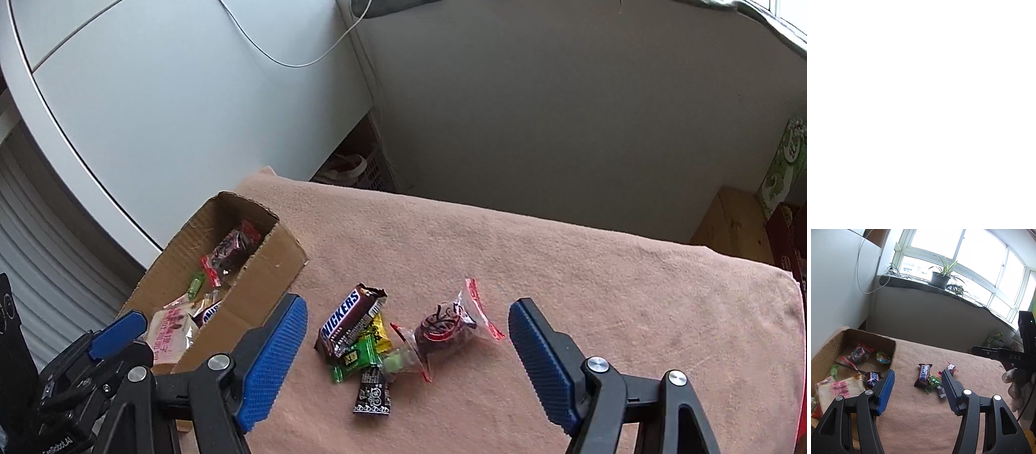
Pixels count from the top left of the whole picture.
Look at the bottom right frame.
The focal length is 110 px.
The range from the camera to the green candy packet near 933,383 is 264 millimeters.
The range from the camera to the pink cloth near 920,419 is 181 millimeters.
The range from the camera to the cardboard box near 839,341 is 226 millimeters.
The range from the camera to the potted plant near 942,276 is 678 millimeters.
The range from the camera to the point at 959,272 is 1248 millimeters.
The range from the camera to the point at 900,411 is 185 millimeters.
